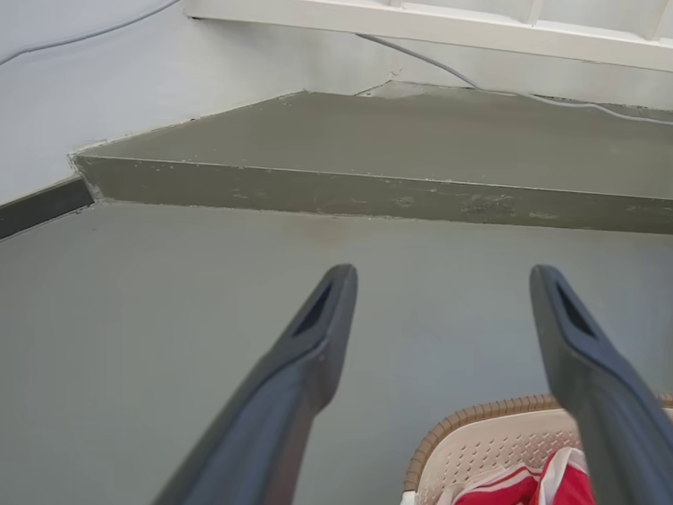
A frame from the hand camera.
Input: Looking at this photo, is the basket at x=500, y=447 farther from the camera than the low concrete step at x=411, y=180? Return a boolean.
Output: False
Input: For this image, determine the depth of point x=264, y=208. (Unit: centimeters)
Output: Roughly 68.0 cm from the viewpoint.
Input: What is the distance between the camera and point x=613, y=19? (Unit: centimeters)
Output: It's roughly 74.5 cm from the lens.
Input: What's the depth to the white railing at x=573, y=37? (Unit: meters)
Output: Looks like 0.571 m.
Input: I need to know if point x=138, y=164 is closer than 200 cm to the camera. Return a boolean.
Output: True
